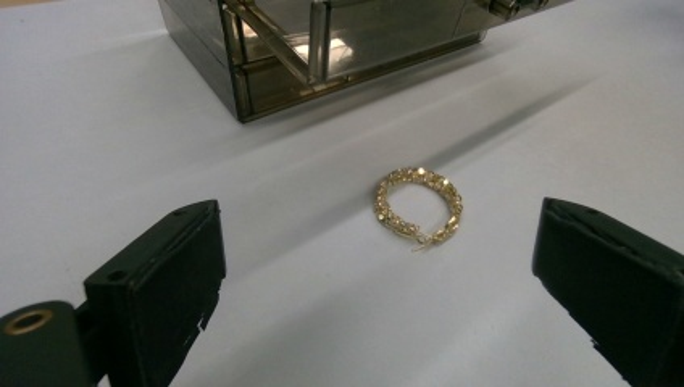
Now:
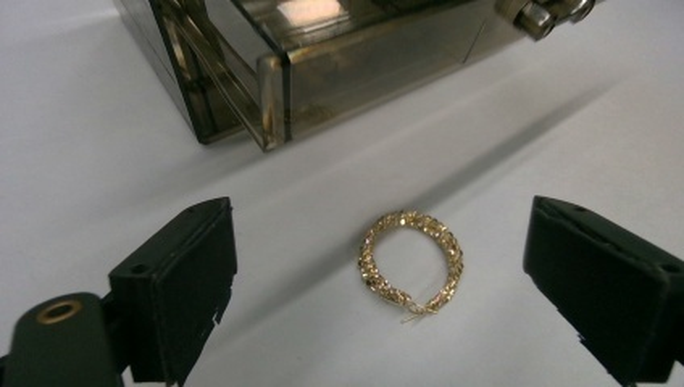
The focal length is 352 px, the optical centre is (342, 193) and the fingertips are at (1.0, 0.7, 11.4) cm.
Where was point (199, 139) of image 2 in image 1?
[238, 119]
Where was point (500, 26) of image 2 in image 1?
[479, 11]
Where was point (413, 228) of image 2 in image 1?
[420, 183]
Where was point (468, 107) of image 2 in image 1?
[462, 97]
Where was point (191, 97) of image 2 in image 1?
[237, 78]
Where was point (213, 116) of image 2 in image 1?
[251, 100]
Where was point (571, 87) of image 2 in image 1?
[550, 84]
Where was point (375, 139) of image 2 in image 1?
[384, 120]
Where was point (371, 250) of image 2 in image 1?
[384, 196]
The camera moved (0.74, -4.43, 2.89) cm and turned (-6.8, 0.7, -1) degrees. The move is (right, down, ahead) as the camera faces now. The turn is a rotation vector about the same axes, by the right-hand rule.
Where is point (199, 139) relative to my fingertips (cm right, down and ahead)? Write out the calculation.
Match in image 1: (238, 119)
Lens distortion: small
With the camera's turn undone = (238, 119) rotated by (6.8, -0.7, 1) degrees = (231, 72)
Shift in y = 72 − 139 = -67 px
Pixels from centre = 72 − 193 = -121 px
Depth = (focal length × move down − pixels from centre × move ahead) ÷ shift = (352 × (-4.43) − (-121) × 2.89) ÷ (-67) = (-1559.36 − (-349.69)) ÷ (-67) = -1209.67 ÷ (-67) = 18.1 cm
Right of the camera = (x − centre x) × depth ÷ focal length = (199 − 342) × 18.1 ÷ 352 = -7.4 cm
Down from the camera = (y − centre y) × depth ÷ focal length = (139 − 193) × 18.1 ÷ 352 = -2.8 cm
From the fingertips = (right, down, depth) − fingertips = (-7.4, -2.8, 18.1) − (1.0, 0.7, 11.4) = (-8.4, -3.5, 6.7) cm
Between the fingers? no
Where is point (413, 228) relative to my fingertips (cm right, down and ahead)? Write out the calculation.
Match in image 1: (420, 183)
Lens distortion: small
With the camera's turn undone = (420, 183) rotated by (6.8, -0.7, 1) degrees = (417, 142)
Shift in y = 142 − 228 = -86 px
Pixels from centre = 142 − 193 = -51 px
Depth = (focal length × move down − pixels from centre × move ahead) ÷ shift = (352 × (-4.43) − (-51) × 2.89) ÷ (-86) = (-1559.36 − (-147.39)) ÷ (-86) = -1411.97 ÷ (-86) = 16.4 cm
Right of the camera = (x − centre x) × depth ÷ focal length = (413 − 342) × 16.4 ÷ 352 = 3.3 cm
Down from the camera = (y − centre y) × depth ÷ focal length = (228 − 193) × 16.4 ÷ 352 = 1.6 cm
From the fingertips = (right, down, depth) − fingertips = (3.3, 1.6, 16.4) − (1.0, 0.7, 11.4) = (2.3, 0.9, 5.0) cm
Between the fingers? no
